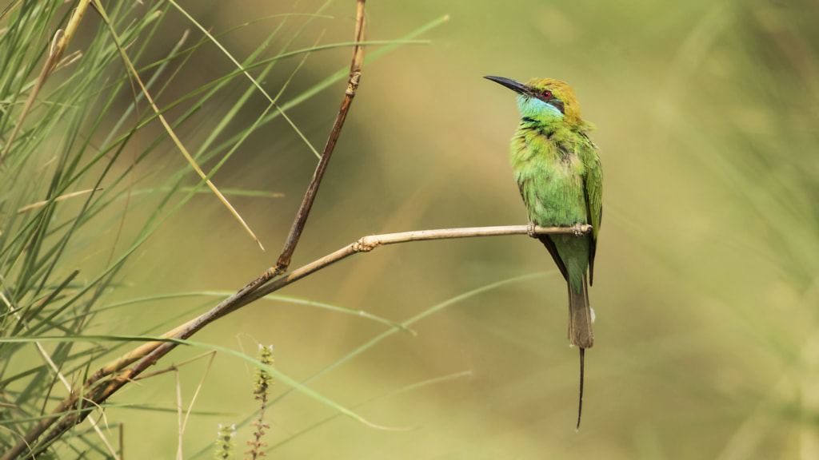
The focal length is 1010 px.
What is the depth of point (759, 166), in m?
0.558
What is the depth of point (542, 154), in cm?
56.8
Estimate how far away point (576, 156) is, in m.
0.571
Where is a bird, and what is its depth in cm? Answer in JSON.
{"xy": [560, 192], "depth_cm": 57.1}
